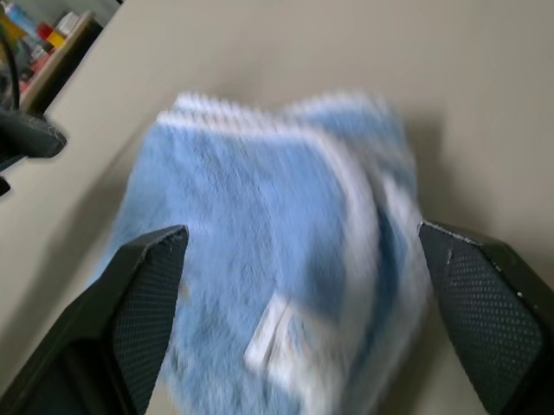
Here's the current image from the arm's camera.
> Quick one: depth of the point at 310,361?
108 mm.
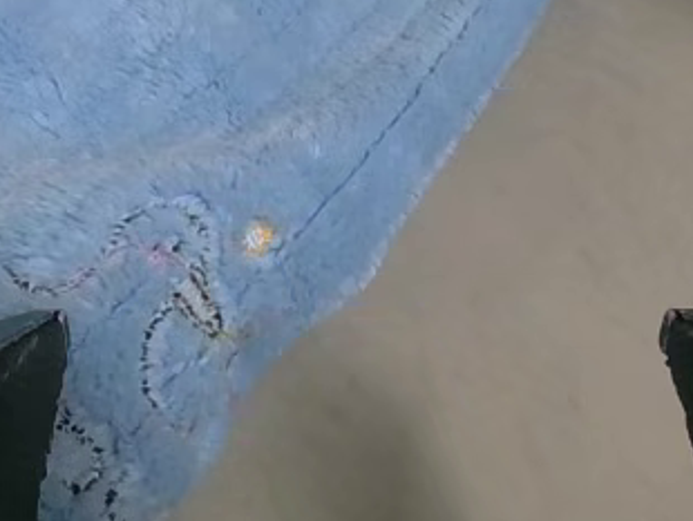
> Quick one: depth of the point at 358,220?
169 mm.
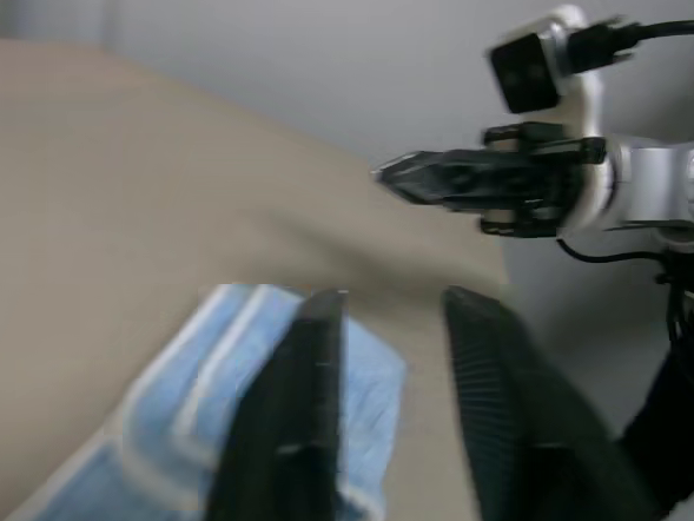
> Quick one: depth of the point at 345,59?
824 mm.
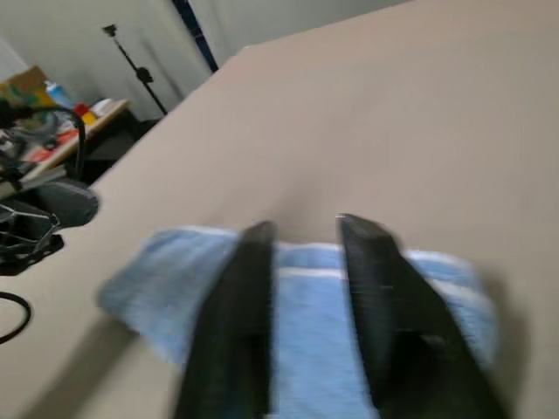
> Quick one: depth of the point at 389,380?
67 mm.
